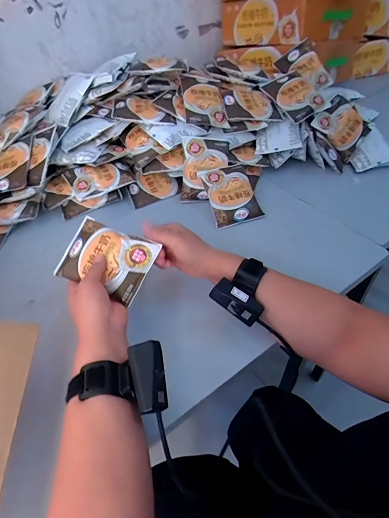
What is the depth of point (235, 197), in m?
0.64
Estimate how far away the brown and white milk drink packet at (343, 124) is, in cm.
71.5
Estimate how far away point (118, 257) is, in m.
0.46
